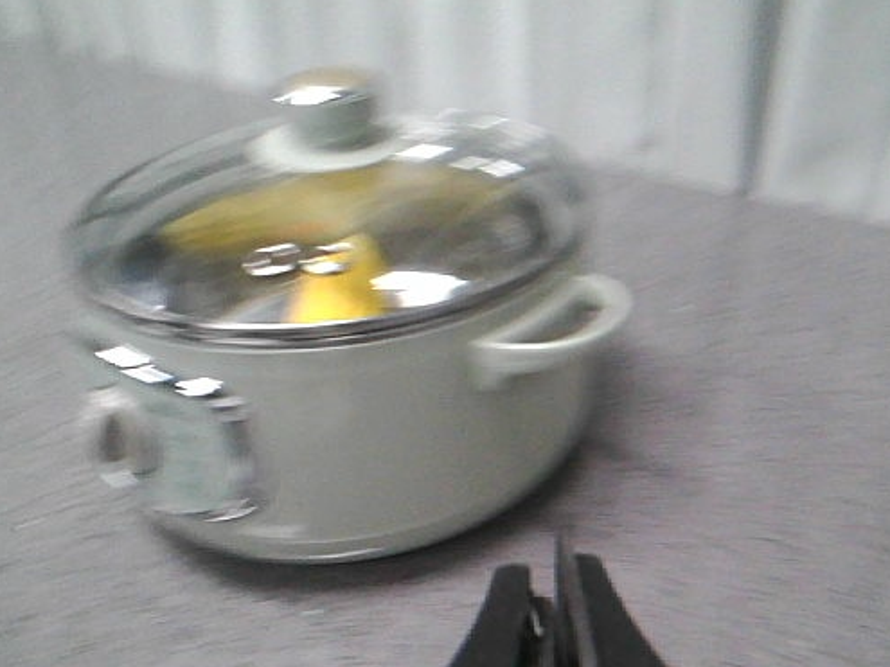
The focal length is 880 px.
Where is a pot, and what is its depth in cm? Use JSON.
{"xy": [342, 392], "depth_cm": 34.4}
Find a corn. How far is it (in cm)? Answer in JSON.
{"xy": [335, 286], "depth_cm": 35.1}
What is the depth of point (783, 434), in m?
0.50
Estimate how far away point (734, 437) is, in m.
0.50
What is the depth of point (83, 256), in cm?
39.2
